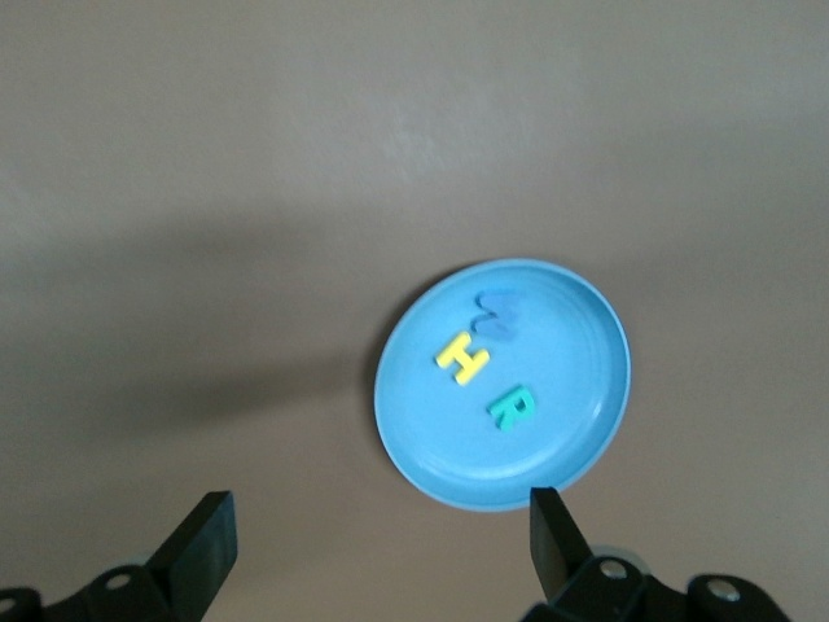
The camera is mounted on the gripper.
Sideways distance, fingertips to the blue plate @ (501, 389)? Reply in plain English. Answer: To be in line with the blue plate @ (501, 389), the fingertips should slide 7.9 centimetres to the right.
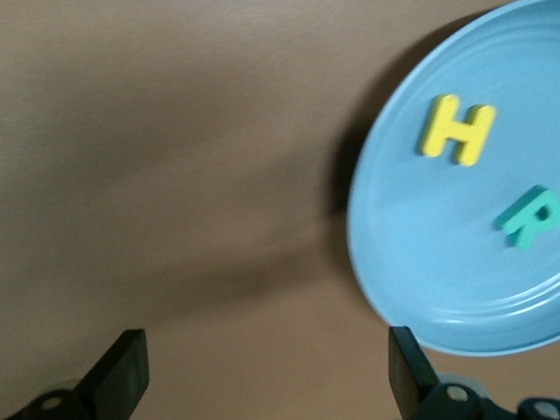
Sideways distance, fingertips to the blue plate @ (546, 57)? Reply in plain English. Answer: To be in line with the blue plate @ (546, 57), the fingertips should slide 13.6 centimetres to the right.
